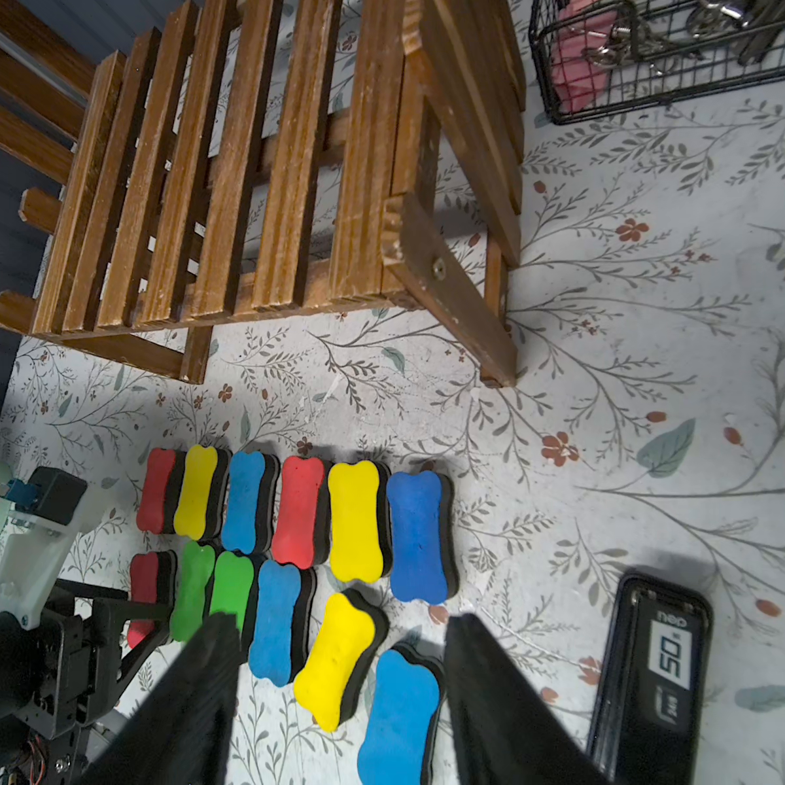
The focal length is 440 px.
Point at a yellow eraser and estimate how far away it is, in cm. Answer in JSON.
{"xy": [354, 625], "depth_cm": 27.6}
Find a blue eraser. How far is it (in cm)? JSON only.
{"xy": [419, 494], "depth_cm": 27.0}
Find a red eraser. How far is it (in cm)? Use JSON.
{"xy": [166, 462], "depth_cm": 40.5}
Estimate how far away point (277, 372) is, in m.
0.385
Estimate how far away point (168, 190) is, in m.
0.253
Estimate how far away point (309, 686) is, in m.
0.280
